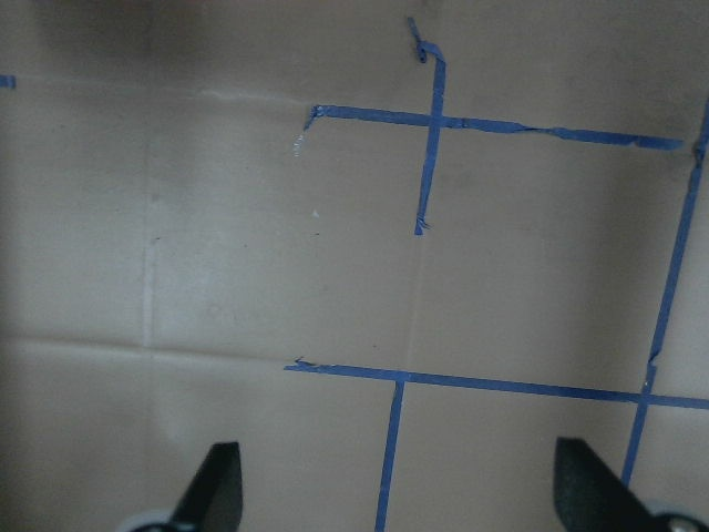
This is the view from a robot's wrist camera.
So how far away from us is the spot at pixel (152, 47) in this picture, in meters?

approximately 0.444 m

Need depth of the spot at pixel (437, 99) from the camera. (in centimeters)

approximately 45.0 cm

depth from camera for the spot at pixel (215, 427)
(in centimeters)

approximately 51.2 cm

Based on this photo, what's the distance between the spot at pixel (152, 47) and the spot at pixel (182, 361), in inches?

approximately 11.3 in

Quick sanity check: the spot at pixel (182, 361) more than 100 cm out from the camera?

no

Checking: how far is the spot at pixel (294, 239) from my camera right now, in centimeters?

approximately 47.5 cm

